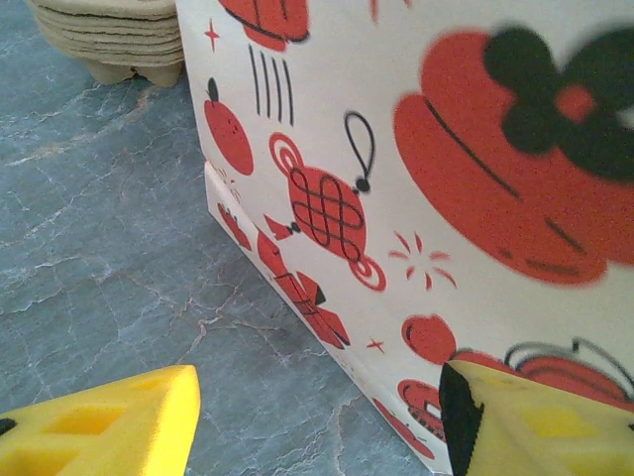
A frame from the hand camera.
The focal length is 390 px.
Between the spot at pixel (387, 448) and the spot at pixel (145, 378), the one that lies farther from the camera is the spot at pixel (387, 448).
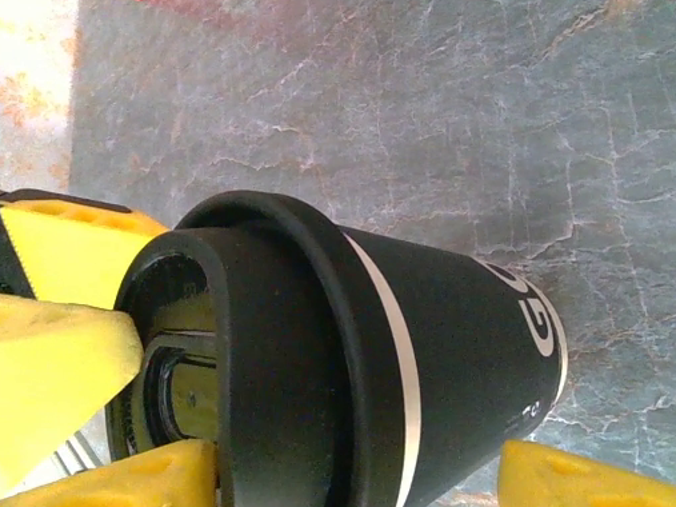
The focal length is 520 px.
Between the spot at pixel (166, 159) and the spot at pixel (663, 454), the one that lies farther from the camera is the spot at pixel (166, 159).
